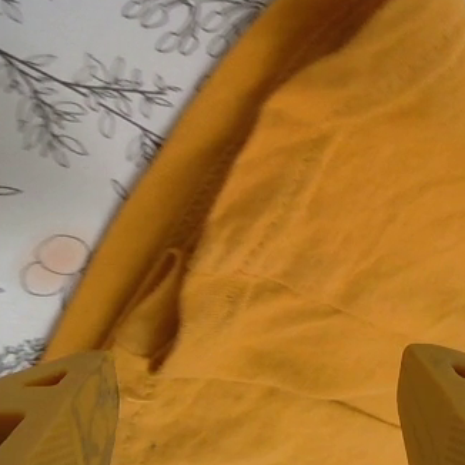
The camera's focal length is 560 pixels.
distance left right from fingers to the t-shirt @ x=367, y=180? 27 mm right.
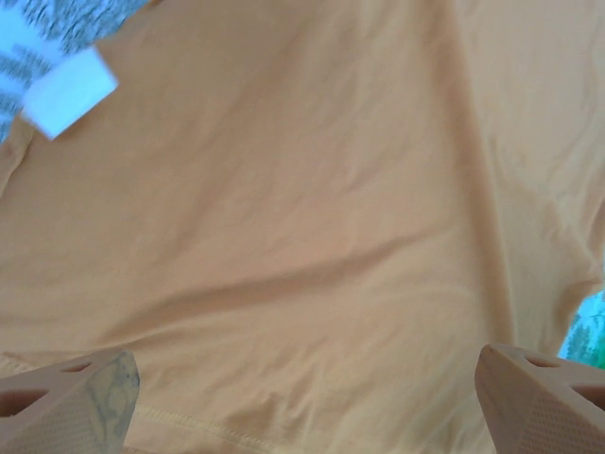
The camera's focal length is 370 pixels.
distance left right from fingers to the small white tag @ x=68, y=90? 88 mm left.
